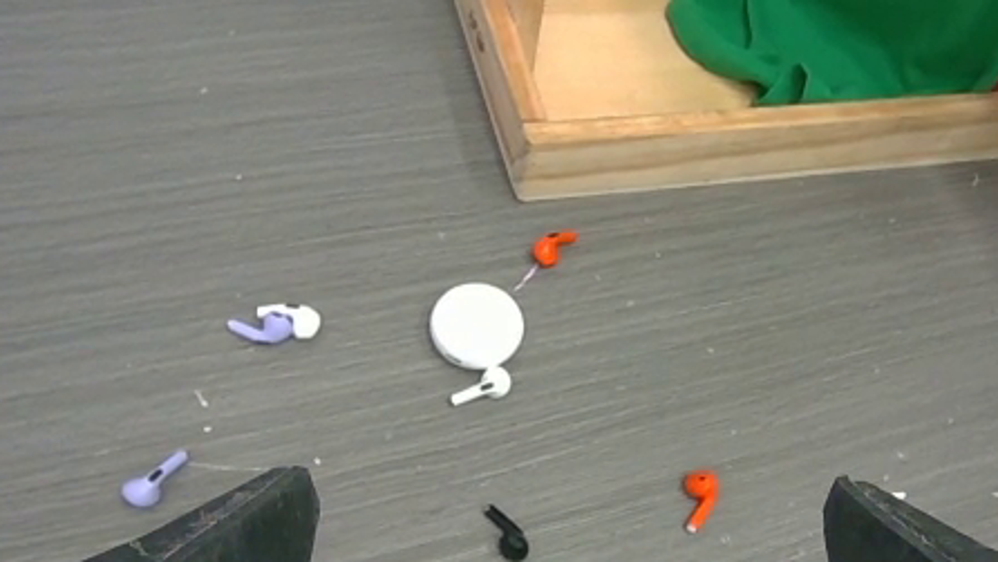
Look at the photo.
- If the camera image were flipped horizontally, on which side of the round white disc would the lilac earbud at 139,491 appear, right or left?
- Right.
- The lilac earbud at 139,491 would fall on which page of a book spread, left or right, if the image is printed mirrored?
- Right.
